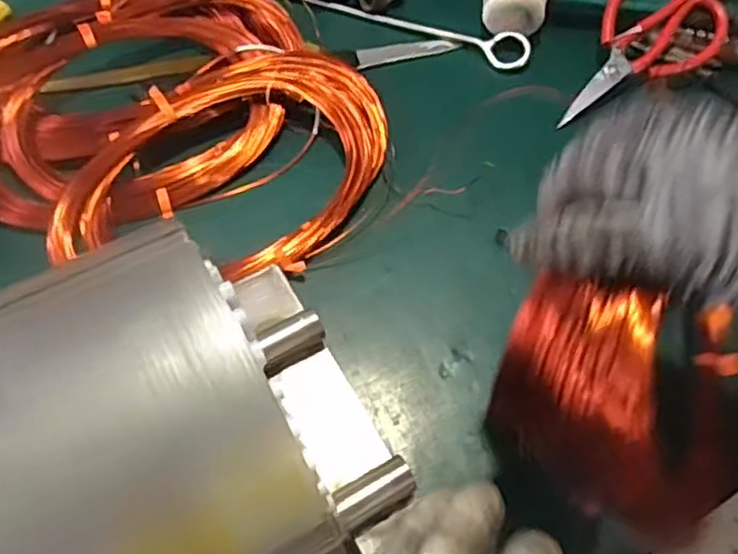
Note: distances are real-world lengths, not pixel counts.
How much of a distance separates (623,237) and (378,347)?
0.19 metres

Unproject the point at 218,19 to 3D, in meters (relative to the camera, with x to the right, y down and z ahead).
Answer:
(-0.108, -0.185, 0.492)

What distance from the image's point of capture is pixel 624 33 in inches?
19.69

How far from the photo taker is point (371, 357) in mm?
413

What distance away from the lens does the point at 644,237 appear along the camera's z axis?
254mm

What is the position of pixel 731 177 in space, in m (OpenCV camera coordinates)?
(0.136, -0.037, 0.252)

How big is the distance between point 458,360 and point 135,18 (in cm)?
32.3

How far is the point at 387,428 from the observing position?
0.39 metres

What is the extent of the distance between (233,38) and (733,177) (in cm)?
35.3

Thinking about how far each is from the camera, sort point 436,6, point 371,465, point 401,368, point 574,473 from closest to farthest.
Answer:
point 574,473 < point 371,465 < point 401,368 < point 436,6

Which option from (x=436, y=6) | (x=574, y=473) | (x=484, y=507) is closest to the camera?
(x=484, y=507)

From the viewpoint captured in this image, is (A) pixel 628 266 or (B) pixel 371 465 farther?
(B) pixel 371 465

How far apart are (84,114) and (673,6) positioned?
43.8 cm

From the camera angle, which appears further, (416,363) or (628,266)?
(416,363)

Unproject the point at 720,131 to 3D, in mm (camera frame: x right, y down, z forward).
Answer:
(138, -57, 262)

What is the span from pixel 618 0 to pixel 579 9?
0.097ft

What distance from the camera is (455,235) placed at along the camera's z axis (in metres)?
0.44

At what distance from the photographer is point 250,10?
0.50m

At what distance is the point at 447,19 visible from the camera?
0.54 meters

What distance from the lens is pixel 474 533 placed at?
0.675 feet

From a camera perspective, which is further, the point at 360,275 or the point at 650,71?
the point at 650,71

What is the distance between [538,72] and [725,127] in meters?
0.27

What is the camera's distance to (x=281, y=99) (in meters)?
0.47
